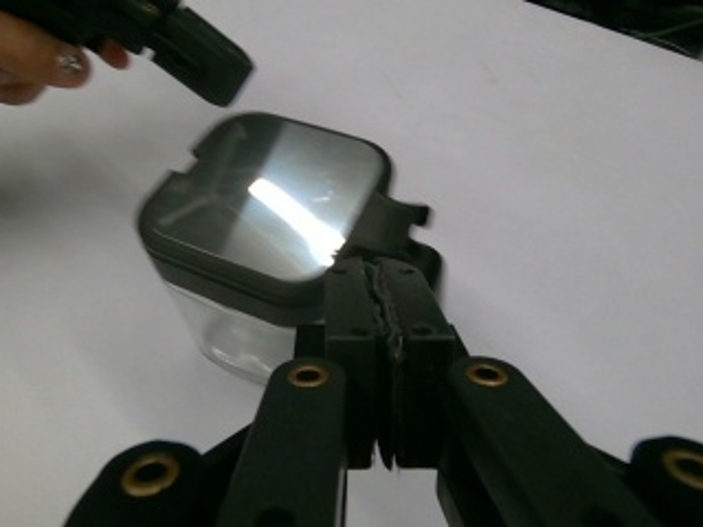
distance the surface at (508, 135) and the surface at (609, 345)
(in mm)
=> 150 mm.
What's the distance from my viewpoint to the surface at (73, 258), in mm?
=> 244 mm.
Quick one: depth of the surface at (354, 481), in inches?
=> 7.2 in.
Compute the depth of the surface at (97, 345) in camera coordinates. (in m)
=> 0.215 m.
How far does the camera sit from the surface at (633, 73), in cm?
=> 35.7 cm.
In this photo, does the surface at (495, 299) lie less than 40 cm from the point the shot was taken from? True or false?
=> True.
